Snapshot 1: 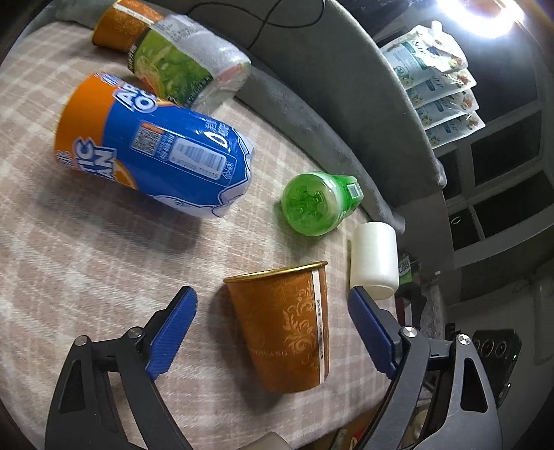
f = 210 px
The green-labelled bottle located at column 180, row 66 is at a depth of 11.4 centimetres.
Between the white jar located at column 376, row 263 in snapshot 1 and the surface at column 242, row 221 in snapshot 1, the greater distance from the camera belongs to the white jar located at column 376, row 263 in snapshot 1.
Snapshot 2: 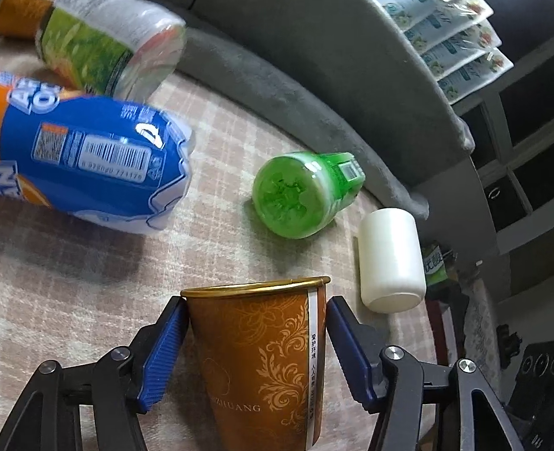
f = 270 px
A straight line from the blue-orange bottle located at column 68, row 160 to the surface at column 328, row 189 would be 16.0 centimetres long.
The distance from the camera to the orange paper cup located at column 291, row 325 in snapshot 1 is 11.1 centimetres.
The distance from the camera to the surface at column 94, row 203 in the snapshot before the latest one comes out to 10.3 centimetres.
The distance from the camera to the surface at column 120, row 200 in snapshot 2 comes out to 9.9 centimetres.
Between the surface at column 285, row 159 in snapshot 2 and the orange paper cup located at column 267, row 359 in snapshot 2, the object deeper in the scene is the surface at column 285, row 159 in snapshot 2.
